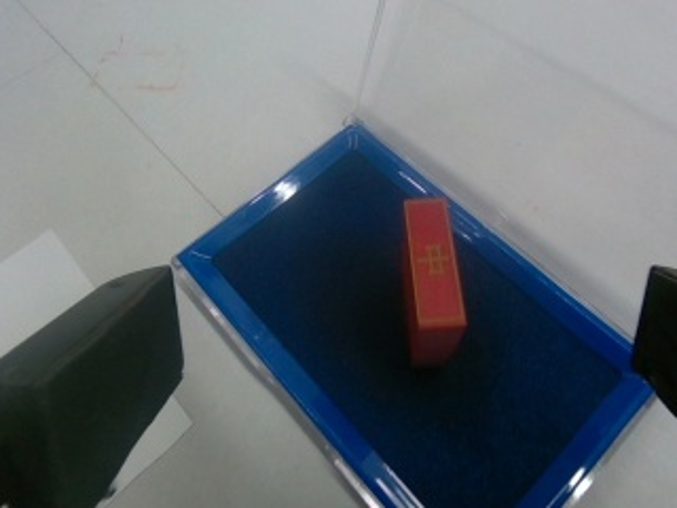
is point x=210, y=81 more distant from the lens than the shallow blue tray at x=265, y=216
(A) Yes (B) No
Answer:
A
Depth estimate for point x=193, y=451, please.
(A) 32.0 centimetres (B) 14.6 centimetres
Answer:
B
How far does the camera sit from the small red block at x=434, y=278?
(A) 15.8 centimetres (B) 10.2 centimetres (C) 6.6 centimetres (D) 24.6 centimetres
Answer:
B
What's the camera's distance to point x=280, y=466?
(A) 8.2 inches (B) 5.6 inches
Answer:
B
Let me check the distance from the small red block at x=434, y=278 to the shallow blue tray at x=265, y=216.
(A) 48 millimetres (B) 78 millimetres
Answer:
B
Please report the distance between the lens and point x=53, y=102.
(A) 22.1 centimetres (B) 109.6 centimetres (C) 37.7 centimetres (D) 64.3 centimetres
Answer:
A
